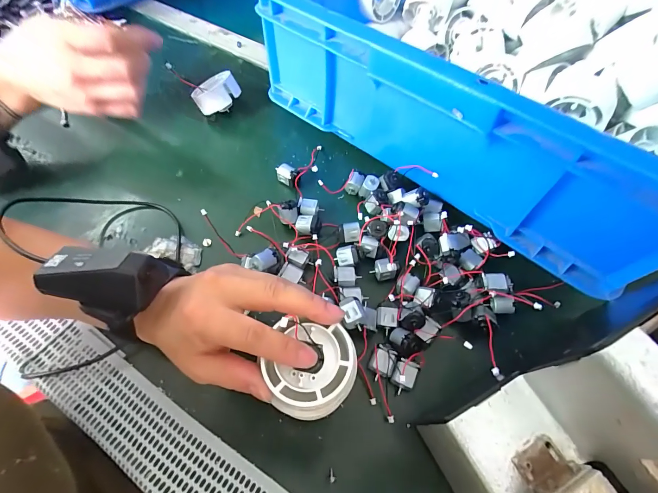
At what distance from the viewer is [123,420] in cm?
24.7

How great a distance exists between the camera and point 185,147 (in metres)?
0.40

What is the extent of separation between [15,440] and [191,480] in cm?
11.0

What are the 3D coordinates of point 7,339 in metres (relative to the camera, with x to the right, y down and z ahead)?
(-0.266, 0.077, 0.269)

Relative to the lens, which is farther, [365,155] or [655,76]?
[365,155]

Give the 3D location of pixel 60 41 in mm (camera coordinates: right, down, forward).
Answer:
(-232, -177, 281)

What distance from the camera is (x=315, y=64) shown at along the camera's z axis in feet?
1.09

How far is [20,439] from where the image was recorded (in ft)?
0.56

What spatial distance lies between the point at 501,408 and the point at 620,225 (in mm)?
151

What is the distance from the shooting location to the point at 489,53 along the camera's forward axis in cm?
34.6

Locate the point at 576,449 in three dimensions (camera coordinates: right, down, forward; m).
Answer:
(0.131, 0.107, 0.172)

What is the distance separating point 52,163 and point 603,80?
1.864 feet

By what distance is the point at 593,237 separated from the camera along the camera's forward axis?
9.47 inches

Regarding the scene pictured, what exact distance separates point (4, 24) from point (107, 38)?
0.34 m

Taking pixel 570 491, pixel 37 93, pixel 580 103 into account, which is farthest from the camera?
pixel 37 93

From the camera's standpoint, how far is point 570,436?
0.574 feet

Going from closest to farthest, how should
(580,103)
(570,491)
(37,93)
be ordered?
(570,491)
(580,103)
(37,93)

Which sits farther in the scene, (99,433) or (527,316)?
(527,316)

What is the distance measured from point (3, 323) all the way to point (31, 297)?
0.05m

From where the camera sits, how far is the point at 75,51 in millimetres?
283

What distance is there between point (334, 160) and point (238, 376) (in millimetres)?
270

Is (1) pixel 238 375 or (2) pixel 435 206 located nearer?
(1) pixel 238 375

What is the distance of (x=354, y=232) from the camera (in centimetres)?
31.1
